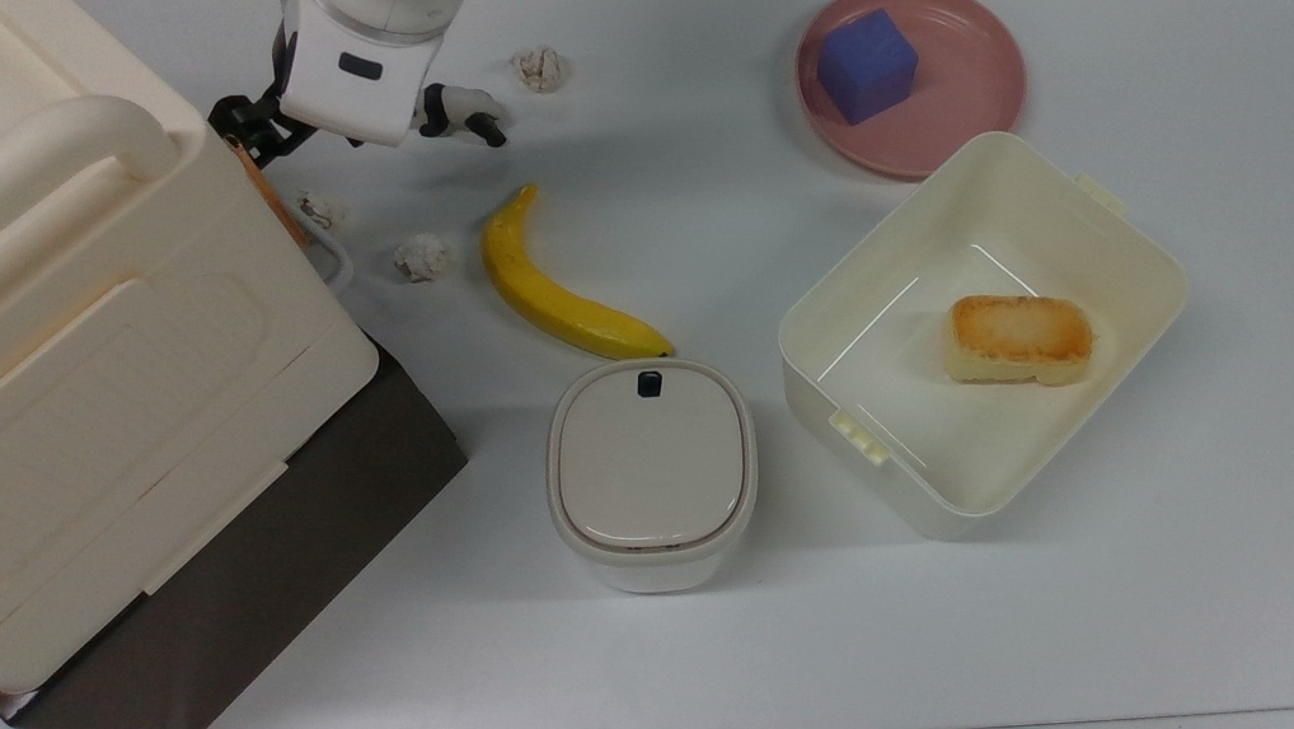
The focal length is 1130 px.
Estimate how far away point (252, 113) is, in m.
0.663
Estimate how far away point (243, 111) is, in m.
0.660
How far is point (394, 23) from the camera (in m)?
0.590
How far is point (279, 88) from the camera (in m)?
0.665
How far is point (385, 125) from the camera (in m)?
0.601
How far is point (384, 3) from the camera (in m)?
0.578
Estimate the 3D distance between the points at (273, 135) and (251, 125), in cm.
4.9
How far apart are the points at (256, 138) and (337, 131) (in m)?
0.097
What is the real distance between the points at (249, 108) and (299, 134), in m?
0.038
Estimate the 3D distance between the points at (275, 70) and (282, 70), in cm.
1.0
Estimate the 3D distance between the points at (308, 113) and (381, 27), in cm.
5.9
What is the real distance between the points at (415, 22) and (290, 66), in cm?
6.7
